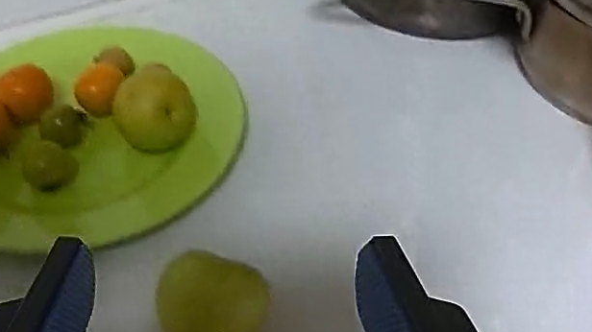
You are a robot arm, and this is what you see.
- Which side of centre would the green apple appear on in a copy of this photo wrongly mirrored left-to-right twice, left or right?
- left
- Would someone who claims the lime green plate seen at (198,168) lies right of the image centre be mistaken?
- yes
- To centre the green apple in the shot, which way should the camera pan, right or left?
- left
